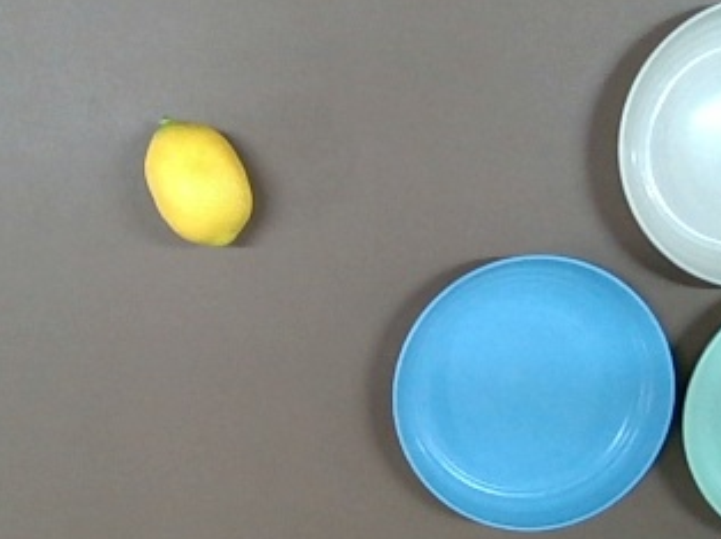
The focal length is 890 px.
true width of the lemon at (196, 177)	2.5 in.
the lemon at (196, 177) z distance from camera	21.9 in.
